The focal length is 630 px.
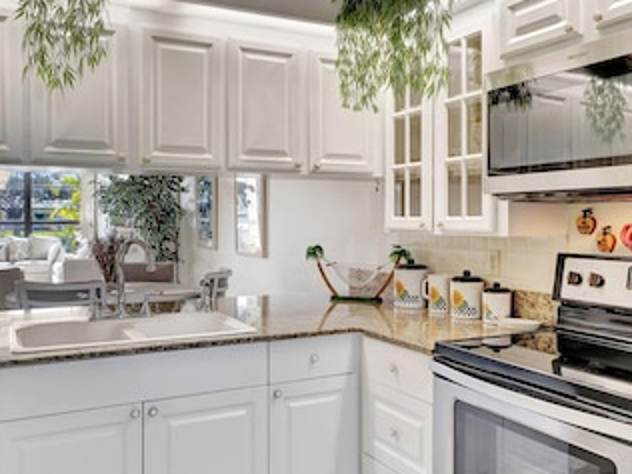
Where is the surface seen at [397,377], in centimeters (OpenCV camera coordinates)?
(30, 52, 237)

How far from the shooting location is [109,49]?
2.49 metres

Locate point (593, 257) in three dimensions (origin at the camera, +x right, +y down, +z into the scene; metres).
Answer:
(0.97, 0.07, 2.23)

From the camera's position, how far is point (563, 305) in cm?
232

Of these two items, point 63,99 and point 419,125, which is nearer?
point 63,99

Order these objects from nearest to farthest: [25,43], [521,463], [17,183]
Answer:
[521,463] → [25,43] → [17,183]

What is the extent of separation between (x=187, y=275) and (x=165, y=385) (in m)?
5.12

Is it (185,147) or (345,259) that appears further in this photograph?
(345,259)

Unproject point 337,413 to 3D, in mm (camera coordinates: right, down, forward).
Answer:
(83, 700, 2534)

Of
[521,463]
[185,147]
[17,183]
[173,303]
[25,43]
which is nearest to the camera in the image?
[521,463]

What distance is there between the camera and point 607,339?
2.14 m

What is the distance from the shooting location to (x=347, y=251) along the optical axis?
377 cm

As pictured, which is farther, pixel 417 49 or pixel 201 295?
pixel 201 295

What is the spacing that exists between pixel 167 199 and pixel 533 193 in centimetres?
557

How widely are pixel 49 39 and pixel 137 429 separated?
136 centimetres

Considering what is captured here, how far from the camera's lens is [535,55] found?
2.22 m

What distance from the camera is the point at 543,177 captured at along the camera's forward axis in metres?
2.12

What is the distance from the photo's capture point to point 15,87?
2331 mm

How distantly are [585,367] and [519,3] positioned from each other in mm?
1279

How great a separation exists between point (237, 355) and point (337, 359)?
43 cm

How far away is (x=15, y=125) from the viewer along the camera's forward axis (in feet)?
7.69

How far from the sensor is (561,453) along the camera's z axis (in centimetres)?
166

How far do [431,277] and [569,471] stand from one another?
1.38m
